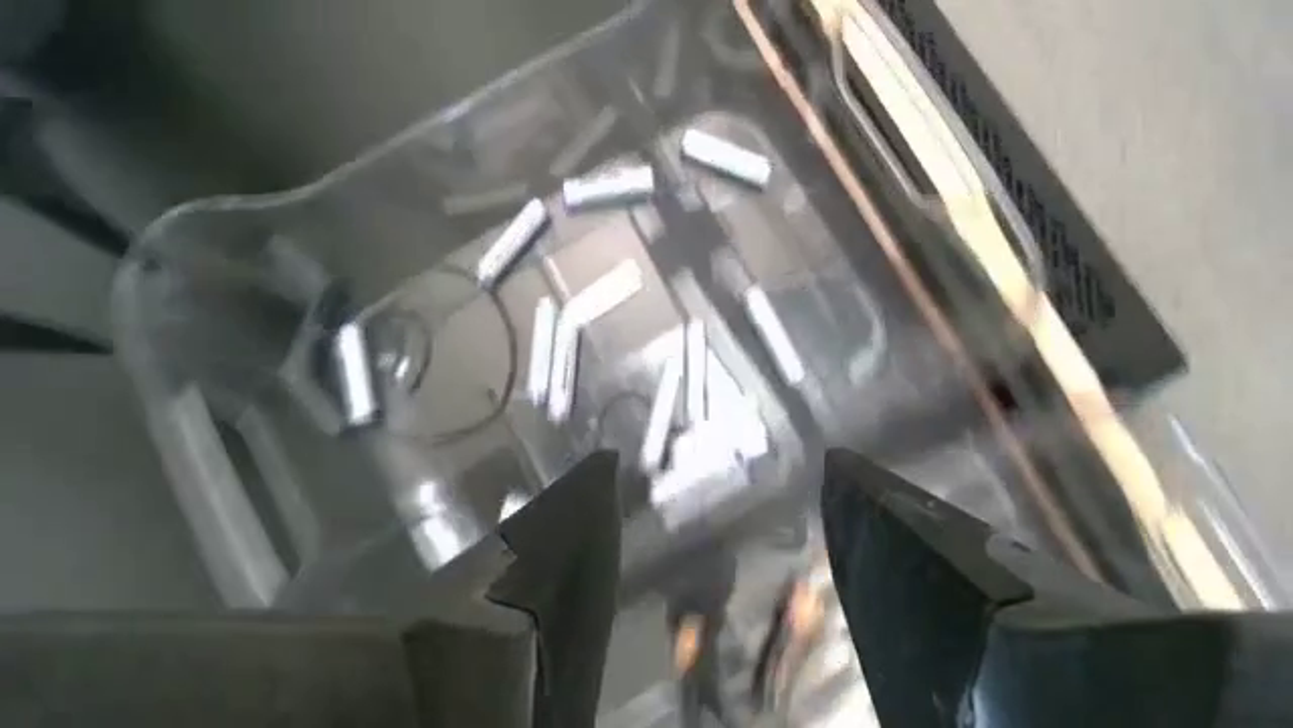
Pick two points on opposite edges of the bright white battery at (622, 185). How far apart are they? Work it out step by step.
Physical size ≈ 4.2 cm
Edge pixels: (565, 197), (654, 179)
Apparent size = √((654 - 565)² + (197 - 179)²) = 91 px
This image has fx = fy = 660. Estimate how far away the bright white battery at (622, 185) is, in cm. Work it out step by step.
Depth = focal length × physical size / apparent size = 660 × 4.2 / 91 = 30.5 cm
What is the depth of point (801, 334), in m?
0.287
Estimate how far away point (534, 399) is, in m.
0.287
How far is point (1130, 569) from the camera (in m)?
0.263
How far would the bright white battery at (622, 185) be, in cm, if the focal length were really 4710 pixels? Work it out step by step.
Depth = focal length × physical size / apparent size = 4710 × 4.2 / 91 = 217.4 cm
